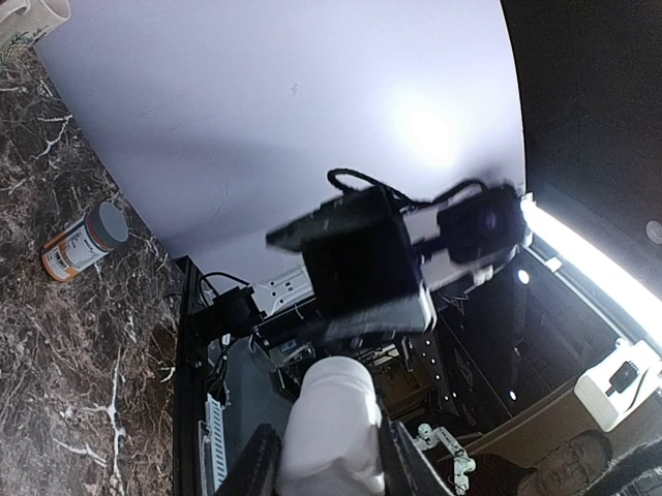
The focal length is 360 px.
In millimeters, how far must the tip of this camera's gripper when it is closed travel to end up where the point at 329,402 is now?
11

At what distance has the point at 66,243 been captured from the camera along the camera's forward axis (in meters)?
0.32

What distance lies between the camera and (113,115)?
0.59 metres

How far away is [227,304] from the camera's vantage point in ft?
1.96

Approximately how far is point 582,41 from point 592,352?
9.636ft

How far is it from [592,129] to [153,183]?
273.5 cm

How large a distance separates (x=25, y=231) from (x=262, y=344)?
0.74m

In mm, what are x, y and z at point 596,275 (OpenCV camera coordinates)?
(539, 51, 553)

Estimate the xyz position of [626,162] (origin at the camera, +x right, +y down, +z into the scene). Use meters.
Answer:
(2.056, -0.587, 1.735)

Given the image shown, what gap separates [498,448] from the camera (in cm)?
207.6

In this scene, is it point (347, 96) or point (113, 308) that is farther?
point (347, 96)

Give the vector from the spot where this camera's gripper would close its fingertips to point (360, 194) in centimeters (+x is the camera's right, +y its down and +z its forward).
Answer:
(1.9, -8.4, 10.1)

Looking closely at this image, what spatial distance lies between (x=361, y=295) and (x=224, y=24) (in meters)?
0.60

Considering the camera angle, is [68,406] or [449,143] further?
[449,143]

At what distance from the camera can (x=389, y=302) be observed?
0.642ft

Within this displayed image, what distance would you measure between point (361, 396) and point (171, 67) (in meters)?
0.69

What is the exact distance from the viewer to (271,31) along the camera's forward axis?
59.0cm

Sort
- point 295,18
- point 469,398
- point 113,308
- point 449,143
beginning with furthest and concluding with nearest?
point 469,398 → point 449,143 → point 295,18 → point 113,308

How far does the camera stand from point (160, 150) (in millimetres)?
661

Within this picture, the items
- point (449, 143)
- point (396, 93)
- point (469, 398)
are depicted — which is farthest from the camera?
point (469, 398)

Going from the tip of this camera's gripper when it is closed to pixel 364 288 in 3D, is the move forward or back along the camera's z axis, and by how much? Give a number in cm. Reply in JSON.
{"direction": "forward", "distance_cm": 12.6}

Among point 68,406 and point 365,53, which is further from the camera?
point 365,53

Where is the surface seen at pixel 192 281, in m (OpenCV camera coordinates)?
(-0.288, 0.071, 0.754)

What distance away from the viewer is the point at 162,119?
2.062 ft

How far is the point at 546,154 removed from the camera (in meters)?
2.56

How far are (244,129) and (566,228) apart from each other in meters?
0.72

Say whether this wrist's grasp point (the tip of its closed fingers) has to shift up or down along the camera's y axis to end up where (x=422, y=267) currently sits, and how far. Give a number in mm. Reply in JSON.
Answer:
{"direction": "up", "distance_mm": 43}
